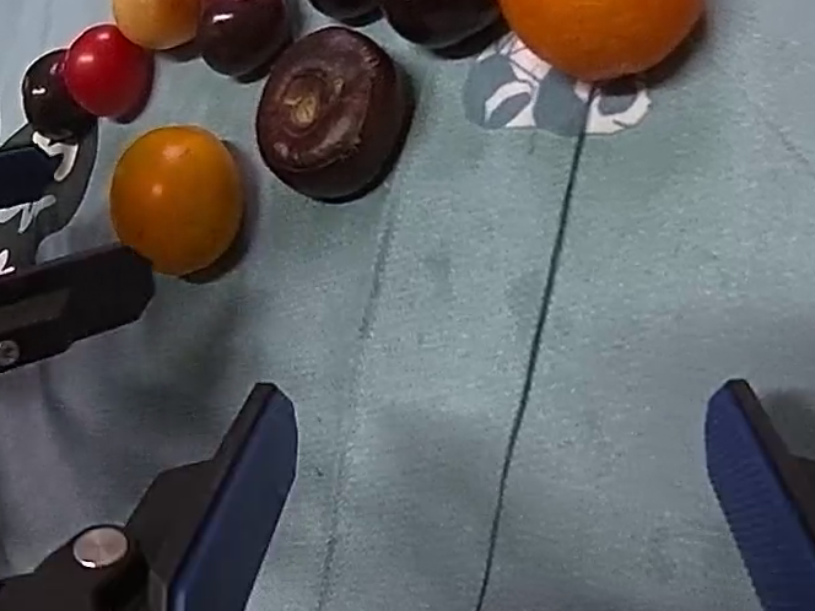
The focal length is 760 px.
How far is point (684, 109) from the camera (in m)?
0.157
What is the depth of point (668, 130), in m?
0.156
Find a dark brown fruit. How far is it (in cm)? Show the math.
Location: (334, 96)
Edges: (286, 185), (378, 47)
Span in the image = sqrt((378 - 286)^2 + (185 - 47)^2) = 166 px
Actual span: about 4.0 cm
Distance = focal length * actual span / span in the image = 760 * 4.0 / 166 = 18.3 cm
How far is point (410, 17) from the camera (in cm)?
17.5
